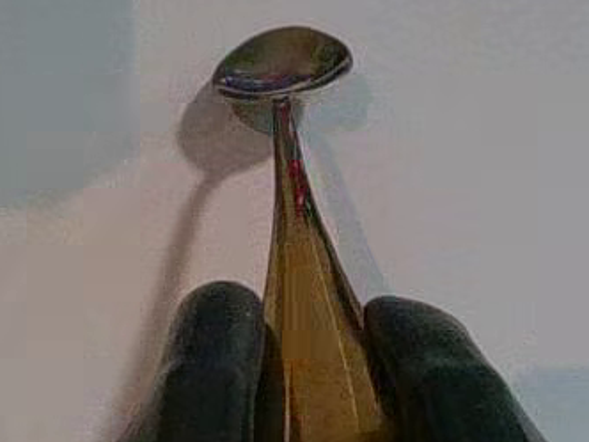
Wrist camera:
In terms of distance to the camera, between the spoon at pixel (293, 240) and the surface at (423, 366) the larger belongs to the spoon at pixel (293, 240).
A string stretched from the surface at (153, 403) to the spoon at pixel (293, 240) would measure 0.050m.
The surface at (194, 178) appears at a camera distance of 0.175m.
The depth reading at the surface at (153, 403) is 0.073m.
